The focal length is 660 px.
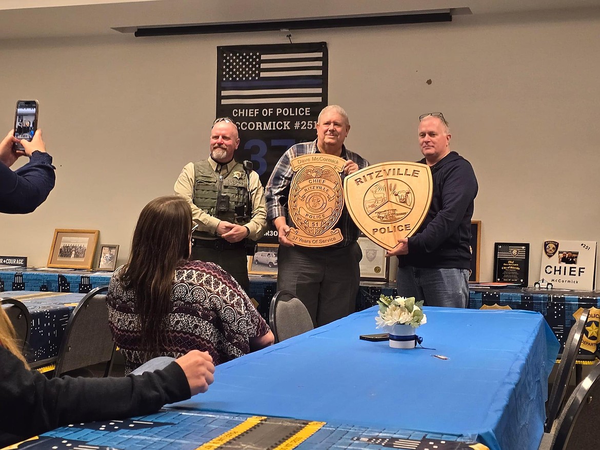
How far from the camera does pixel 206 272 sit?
209cm

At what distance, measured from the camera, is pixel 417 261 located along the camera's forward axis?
361 cm

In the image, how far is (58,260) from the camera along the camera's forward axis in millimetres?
5703

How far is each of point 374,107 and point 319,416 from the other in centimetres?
420

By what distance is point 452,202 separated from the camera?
3.54 meters

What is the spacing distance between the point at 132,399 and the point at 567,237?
13.9ft

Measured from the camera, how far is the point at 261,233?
13.6 ft

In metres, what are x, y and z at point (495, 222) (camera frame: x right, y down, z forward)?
(1.46, -0.02, 4.94)

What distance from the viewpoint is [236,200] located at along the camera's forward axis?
414 centimetres

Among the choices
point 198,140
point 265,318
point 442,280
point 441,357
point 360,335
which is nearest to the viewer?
point 441,357

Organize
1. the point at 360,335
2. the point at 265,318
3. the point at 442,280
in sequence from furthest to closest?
the point at 265,318 → the point at 442,280 → the point at 360,335

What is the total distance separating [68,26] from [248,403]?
16.6ft

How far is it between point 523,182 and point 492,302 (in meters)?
1.08

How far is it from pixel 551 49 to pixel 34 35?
4.36m

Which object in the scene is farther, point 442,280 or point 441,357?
point 442,280

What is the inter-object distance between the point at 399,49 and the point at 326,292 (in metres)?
2.20

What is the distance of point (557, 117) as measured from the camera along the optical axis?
4.80 meters

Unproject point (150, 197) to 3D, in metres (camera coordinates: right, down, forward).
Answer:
(-1.29, -0.23, 5.65)

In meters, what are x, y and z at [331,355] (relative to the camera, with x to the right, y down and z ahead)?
(0.09, 0.38, 1.90)

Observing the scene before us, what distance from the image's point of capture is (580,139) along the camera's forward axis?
4758 mm

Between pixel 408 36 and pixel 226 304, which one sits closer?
pixel 226 304

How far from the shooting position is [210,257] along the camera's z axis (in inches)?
161
